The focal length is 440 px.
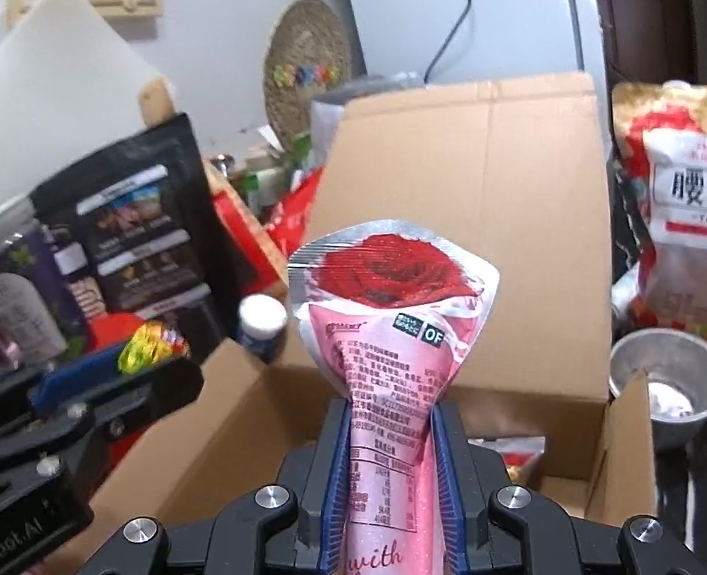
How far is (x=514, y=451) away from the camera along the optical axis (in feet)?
0.80

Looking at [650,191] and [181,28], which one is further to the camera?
[181,28]

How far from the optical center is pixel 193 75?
1.906ft

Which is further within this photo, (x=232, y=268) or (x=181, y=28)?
(x=181, y=28)

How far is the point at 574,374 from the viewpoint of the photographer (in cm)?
22.4

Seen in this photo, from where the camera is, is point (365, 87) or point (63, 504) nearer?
point (63, 504)

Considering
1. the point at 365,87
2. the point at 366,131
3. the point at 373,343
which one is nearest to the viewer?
the point at 373,343

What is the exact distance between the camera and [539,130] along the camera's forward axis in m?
0.29

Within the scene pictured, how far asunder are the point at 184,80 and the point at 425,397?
626mm

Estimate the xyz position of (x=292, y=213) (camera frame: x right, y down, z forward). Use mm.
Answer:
(-68, -82, 482)

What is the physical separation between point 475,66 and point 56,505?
91.3 centimetres

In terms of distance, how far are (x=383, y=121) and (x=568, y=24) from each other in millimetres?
603

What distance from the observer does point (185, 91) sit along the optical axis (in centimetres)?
57.3

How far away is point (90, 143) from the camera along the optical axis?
41.9 centimetres

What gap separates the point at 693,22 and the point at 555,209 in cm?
355.1

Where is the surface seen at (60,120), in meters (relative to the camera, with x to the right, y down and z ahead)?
(-0.328, -0.183, 0.382)

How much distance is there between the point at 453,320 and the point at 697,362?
0.879ft

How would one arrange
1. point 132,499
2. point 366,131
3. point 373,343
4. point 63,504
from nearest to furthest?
point 63,504 < point 373,343 < point 132,499 < point 366,131

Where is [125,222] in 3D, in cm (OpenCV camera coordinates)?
(-18.4, -5.2, 31.7)

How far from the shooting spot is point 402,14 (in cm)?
77.7

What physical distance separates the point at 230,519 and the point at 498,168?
285 mm

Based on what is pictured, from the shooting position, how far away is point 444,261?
0.486ft

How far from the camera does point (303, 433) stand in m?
0.35
